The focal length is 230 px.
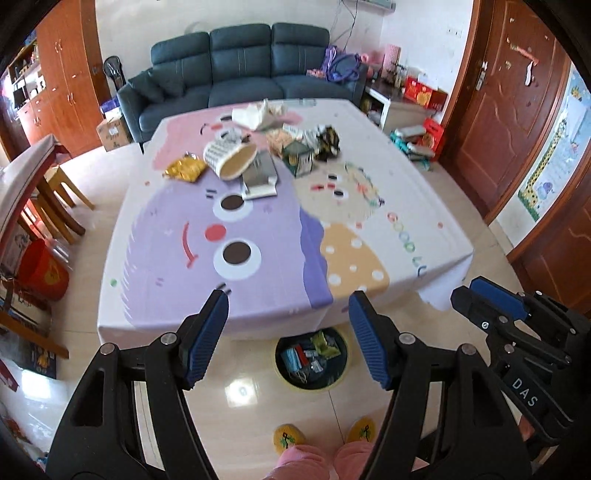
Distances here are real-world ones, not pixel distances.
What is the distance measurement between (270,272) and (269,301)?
4.2cm

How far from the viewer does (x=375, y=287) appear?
11.81 inches

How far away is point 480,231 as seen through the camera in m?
1.347

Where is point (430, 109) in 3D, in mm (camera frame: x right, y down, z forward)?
(1332, -1156, 1620)

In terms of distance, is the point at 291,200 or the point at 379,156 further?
the point at 379,156

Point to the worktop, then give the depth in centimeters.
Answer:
(425, 207), 40.5 centimeters

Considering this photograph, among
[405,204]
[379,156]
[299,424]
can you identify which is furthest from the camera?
[299,424]

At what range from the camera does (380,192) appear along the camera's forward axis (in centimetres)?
42.2

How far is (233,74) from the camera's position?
1795 millimetres

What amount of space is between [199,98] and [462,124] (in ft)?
7.924

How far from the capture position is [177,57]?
1.496 metres

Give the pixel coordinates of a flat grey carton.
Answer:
(260, 177)

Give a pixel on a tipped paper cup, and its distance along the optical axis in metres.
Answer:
(231, 157), 0.375 metres

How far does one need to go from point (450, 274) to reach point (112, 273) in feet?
2.041

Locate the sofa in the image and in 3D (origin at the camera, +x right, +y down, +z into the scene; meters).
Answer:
(240,70), at (-0.470, -1.578, 1.787)

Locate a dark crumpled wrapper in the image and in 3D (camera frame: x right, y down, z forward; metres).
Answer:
(329, 142), at (0.083, -0.184, 0.439)

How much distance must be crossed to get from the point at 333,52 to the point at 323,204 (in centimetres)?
233.1

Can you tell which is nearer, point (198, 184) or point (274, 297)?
point (274, 297)

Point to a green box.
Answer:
(299, 159)

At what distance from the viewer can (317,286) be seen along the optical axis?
297mm

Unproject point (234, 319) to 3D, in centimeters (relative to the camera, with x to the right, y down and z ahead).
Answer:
(-6.9, 11.0, 26.9)

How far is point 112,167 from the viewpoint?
1548mm

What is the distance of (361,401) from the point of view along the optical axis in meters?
0.699
